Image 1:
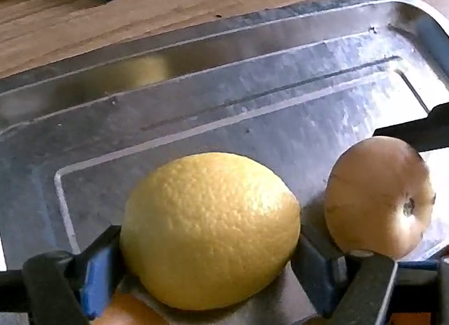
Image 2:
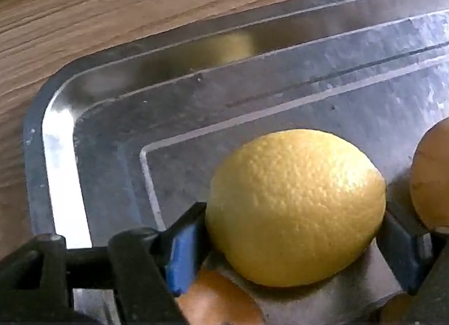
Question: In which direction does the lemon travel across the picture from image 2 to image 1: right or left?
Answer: Left.

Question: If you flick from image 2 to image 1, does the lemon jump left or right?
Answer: Left.

